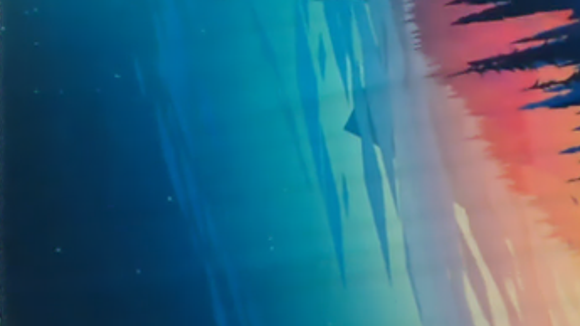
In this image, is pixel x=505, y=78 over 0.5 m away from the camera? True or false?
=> True
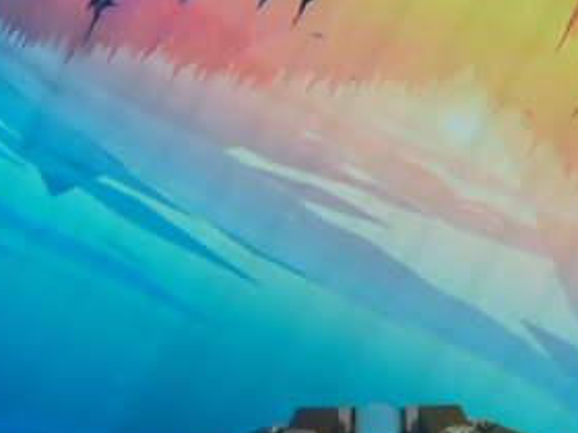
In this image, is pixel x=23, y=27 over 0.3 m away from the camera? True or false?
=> True
